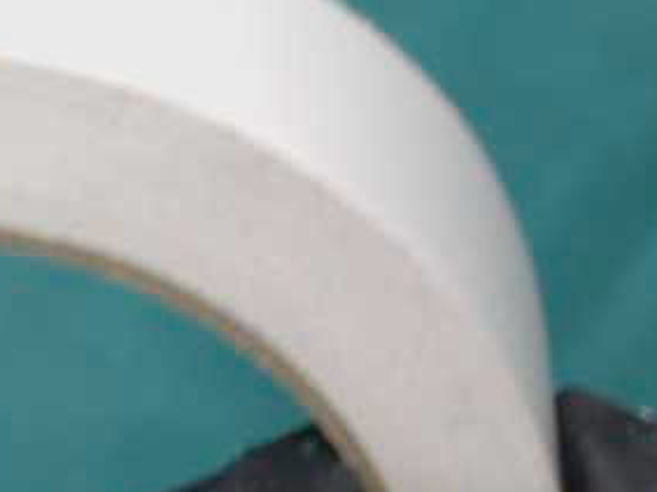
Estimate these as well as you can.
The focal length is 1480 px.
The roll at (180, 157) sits nine centimetres from the camera.
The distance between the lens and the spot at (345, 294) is nine centimetres.
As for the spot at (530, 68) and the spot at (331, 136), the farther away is the spot at (530, 68).
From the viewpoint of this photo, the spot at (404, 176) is ten centimetres away.
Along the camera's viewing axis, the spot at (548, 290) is thirty-seven centimetres out.
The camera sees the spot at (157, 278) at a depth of nine centimetres.
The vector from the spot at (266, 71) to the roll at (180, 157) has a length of one centimetre.
